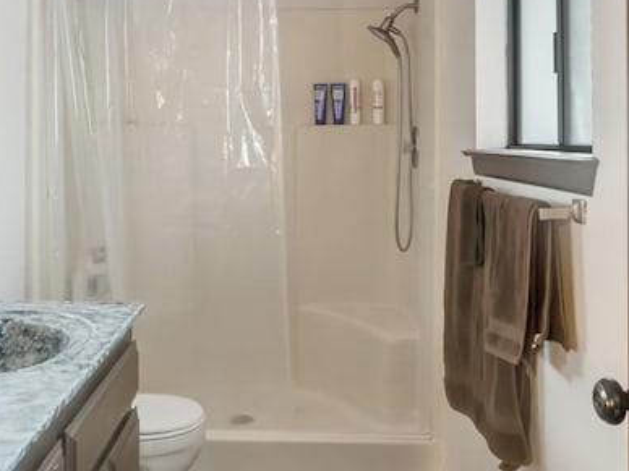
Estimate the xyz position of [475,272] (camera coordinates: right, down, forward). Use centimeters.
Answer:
(46, 11, 201)

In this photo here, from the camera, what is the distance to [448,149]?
99.6 inches

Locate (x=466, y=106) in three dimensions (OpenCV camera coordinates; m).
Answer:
(0.50, -0.44, 2.31)

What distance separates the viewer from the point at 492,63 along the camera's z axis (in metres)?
2.21

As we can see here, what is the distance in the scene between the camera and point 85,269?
2585 mm

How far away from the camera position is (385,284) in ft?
10.8

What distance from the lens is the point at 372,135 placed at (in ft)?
10.4

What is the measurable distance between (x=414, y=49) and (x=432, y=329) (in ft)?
4.07

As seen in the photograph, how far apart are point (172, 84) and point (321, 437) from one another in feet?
4.93

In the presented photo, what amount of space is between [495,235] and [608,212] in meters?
0.47

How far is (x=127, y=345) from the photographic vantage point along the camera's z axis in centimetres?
161

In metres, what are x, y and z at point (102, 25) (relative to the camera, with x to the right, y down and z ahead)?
(-0.80, -0.80, 2.50)

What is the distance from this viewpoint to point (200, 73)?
2.58 meters

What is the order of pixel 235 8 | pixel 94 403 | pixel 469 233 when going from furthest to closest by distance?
pixel 235 8
pixel 469 233
pixel 94 403

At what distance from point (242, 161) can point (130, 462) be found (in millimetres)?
1339

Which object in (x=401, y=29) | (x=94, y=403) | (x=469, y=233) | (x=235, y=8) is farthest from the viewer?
(x=401, y=29)

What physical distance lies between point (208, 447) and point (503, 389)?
1.34 m

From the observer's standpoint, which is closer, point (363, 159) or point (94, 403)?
point (94, 403)

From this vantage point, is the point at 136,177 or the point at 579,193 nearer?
the point at 579,193

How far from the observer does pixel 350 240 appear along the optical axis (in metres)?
3.27

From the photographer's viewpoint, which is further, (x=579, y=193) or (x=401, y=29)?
(x=401, y=29)

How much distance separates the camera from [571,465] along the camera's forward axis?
1587mm

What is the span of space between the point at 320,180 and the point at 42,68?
1350 millimetres
